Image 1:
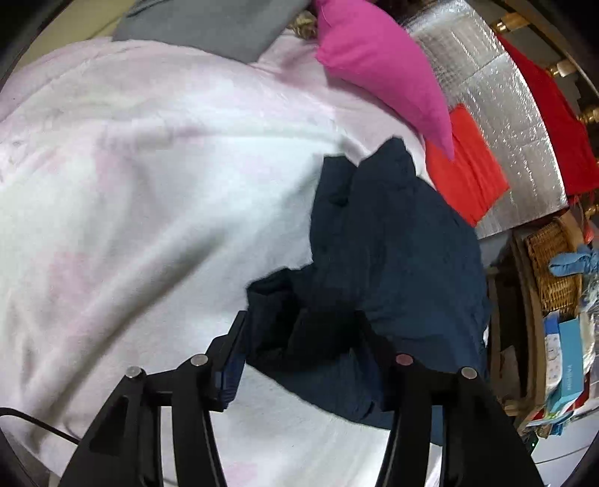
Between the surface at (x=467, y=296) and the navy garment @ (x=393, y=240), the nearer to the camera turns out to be the navy garment @ (x=393, y=240).
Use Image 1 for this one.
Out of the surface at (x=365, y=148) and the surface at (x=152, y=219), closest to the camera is the surface at (x=152, y=219).
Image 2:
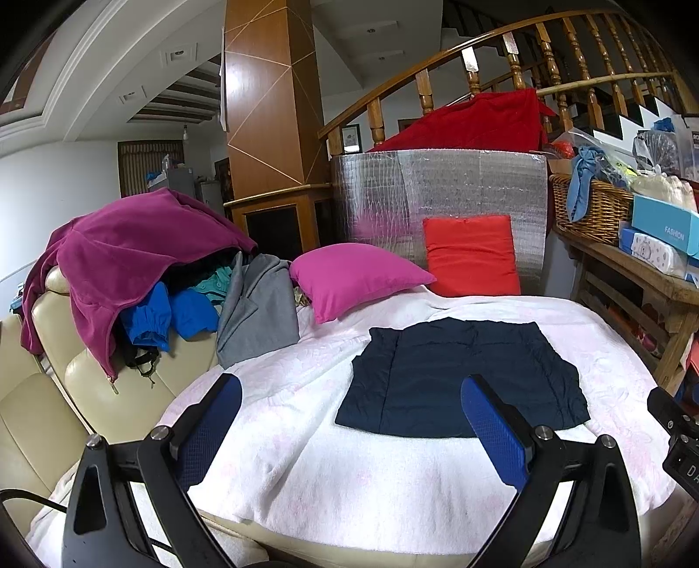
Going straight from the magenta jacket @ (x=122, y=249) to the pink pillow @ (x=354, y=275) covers 64.1 cm.
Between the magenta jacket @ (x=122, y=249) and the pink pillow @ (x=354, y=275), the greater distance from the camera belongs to the pink pillow.
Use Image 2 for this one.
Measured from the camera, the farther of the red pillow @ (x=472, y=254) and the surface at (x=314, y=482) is the red pillow @ (x=472, y=254).
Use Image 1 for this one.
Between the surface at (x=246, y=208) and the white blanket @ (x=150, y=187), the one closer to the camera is the white blanket @ (x=150, y=187).
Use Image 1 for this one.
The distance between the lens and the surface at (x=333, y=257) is 14.9 cm.
